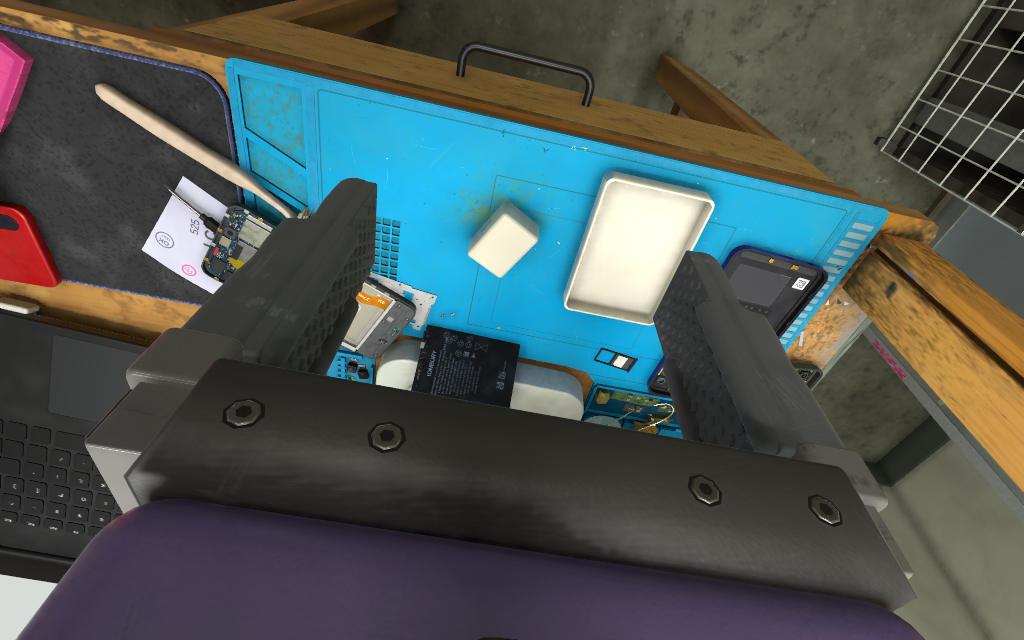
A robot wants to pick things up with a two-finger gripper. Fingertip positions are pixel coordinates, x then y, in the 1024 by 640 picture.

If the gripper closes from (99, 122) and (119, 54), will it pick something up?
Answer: No

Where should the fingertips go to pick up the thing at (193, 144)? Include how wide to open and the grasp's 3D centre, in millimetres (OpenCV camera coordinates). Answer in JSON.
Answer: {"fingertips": [[197, 169], [212, 132]], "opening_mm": 32, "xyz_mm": [-209, -115, 325]}

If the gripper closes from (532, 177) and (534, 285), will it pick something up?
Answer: No

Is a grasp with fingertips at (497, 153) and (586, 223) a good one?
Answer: No

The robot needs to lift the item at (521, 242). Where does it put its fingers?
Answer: [[474, 211], [531, 255]]

